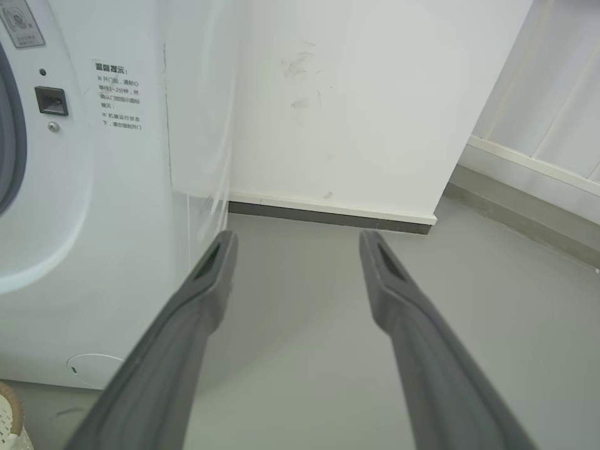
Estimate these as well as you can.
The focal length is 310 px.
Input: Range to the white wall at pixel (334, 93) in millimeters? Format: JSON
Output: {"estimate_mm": 823}
